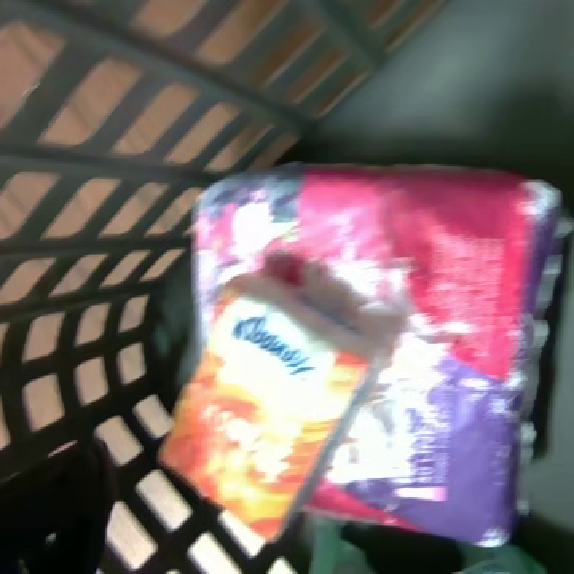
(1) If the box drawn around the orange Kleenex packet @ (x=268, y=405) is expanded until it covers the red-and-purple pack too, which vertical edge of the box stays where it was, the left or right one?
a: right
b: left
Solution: b
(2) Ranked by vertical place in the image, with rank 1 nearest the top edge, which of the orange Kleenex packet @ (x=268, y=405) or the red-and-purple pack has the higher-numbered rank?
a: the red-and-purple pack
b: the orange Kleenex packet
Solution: b
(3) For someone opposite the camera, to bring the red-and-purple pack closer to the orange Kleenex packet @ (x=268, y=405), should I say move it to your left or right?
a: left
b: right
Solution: b
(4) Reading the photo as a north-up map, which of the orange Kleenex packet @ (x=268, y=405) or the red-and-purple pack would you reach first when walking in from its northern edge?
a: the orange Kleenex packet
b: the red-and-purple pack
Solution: b
